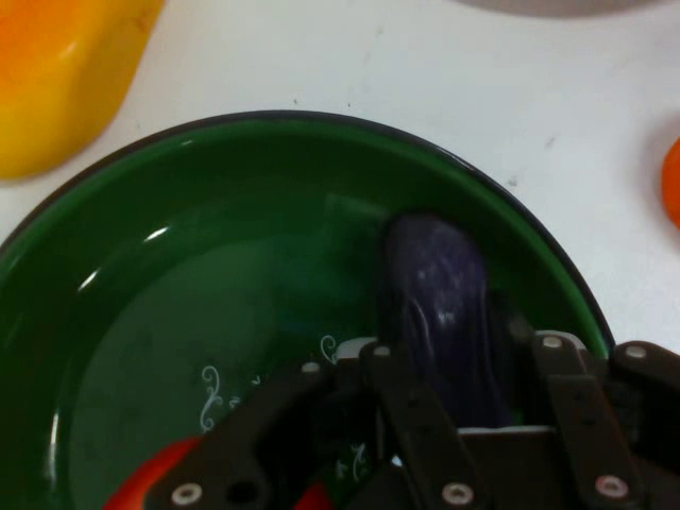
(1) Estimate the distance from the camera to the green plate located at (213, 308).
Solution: I'd estimate 234 millimetres.
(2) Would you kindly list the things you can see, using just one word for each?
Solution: Eggplant, dish, gripper, table, pepper
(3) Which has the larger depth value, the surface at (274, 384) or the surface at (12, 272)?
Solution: The more distant is the surface at (12, 272).
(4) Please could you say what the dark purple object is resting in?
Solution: The dark purple object is resting in the round green dish.
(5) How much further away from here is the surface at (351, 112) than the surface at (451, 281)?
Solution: Something like 64 millimetres.
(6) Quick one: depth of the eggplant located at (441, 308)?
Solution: Roughly 181 millimetres from the viewpoint.
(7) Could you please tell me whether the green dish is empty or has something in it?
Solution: The green dish is not empty, as there are items in it.
